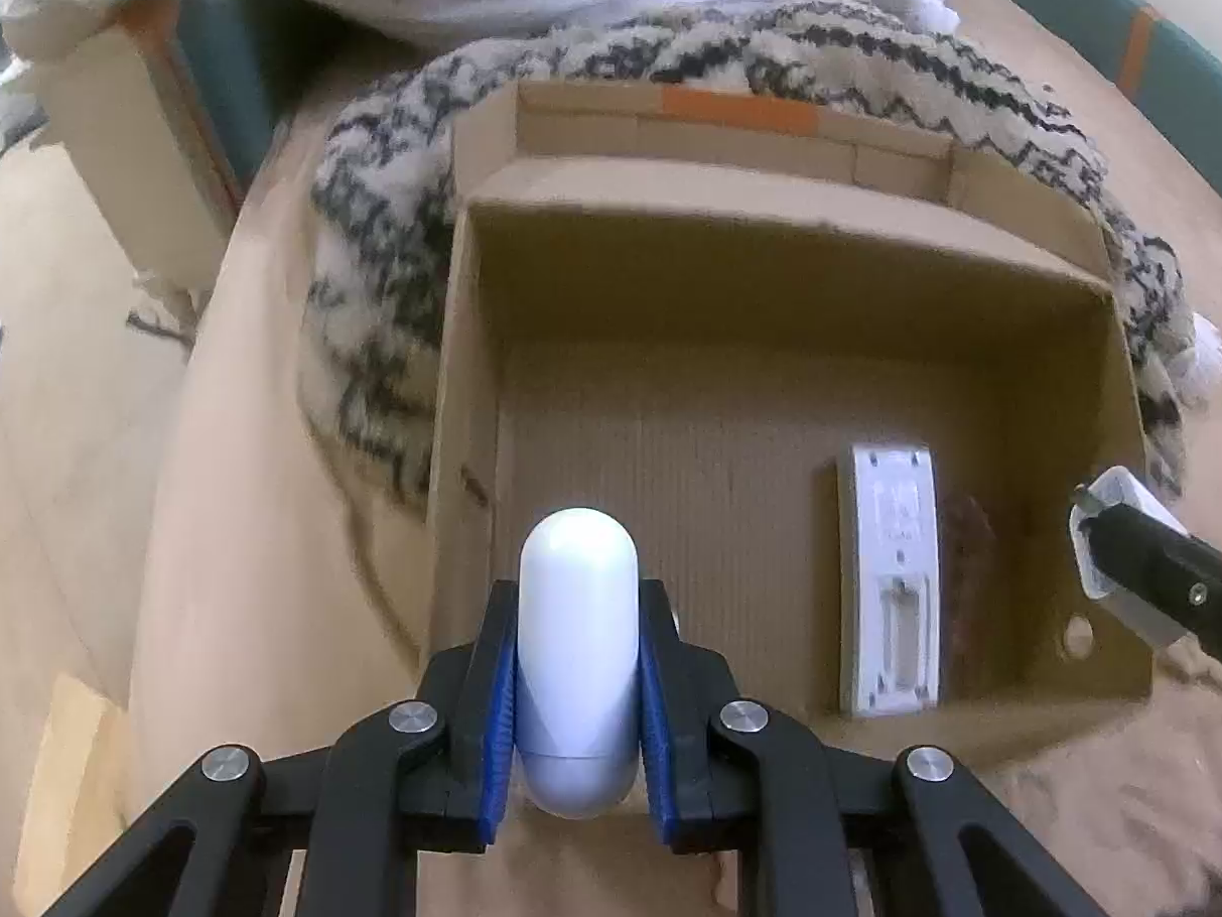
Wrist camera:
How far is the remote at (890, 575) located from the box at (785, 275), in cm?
14.0 cm

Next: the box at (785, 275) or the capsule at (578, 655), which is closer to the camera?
the capsule

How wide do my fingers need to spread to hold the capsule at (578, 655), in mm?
20 mm

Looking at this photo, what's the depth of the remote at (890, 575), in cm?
24.9 cm

